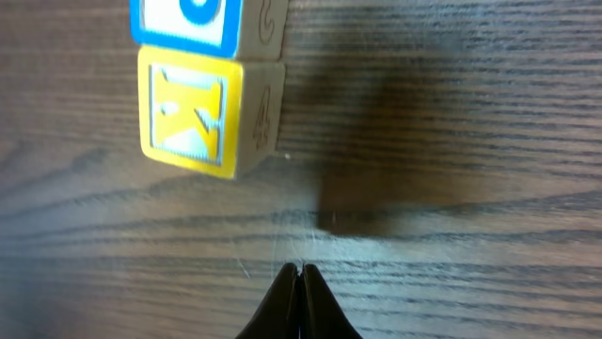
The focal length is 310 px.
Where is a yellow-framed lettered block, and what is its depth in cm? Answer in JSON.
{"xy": [210, 97], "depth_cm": 7.5}
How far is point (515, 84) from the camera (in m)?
0.08
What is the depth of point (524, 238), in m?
0.09
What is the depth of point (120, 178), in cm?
13.3
